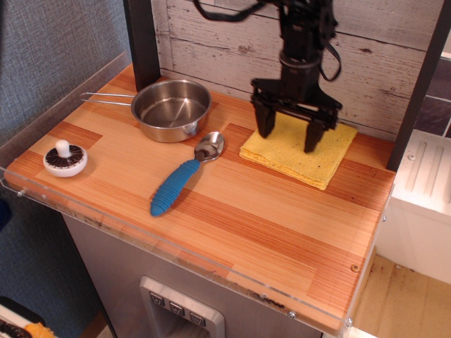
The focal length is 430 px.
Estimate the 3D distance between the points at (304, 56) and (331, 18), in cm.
4.1
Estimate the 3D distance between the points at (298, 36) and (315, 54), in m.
0.03
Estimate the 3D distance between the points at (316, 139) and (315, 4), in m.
0.15
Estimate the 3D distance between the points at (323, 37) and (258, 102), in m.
0.11
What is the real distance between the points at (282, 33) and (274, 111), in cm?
10.9
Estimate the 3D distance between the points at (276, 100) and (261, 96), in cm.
1.7
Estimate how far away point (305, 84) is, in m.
0.43
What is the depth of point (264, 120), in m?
0.48
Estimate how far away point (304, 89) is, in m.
0.43
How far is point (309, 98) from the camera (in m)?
0.45
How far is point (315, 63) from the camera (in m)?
0.41
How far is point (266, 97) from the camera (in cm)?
47.3
